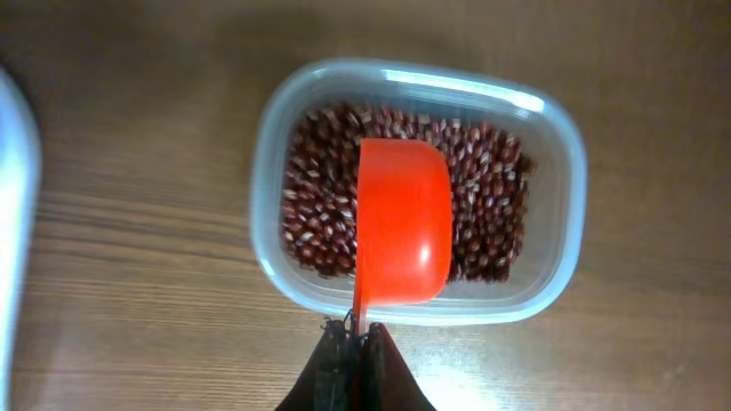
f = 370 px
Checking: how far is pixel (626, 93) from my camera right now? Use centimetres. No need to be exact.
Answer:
28 centimetres
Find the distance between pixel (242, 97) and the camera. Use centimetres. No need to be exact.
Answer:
23 centimetres
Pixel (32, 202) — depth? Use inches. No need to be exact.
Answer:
8 inches
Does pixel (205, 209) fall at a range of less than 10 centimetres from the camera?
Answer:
no
